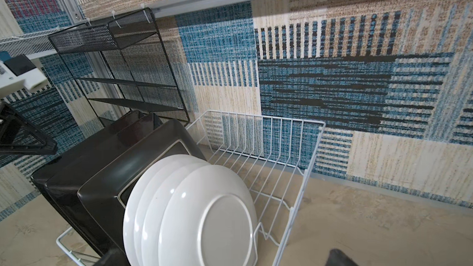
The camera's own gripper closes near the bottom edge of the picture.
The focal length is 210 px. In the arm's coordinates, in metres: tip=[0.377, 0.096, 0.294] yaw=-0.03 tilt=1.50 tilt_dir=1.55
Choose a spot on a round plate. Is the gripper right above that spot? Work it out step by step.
Round plate: pixel (208, 224)
Spot straight below the gripper: below the picture
Error right in the picture ~ -0.042 m
Error up in the picture ~ 0.135 m
Picture right, in the arm's axes = (cos(yaw), sin(yaw)) = (cos(-0.03), sin(-0.03)) = (1.000, -0.030)
Picture up, in the arm's axes = (-sin(yaw), cos(yaw)) = (0.030, 1.000)
Move = error right * picture right + error up * picture up = -0.042 * (1.000, -0.030) + 0.135 * (0.030, 1.000) = (-0.038, 0.136) m
New position = tip + move = (0.377, 0.096) + (-0.038, 0.136) = (0.339, 0.232) m
Length of the move = sqrt((-0.038)**2 + 0.136**2) = 0.141 m
Lined up (within 0.02 m)? 0.141 >= 0.02, so no
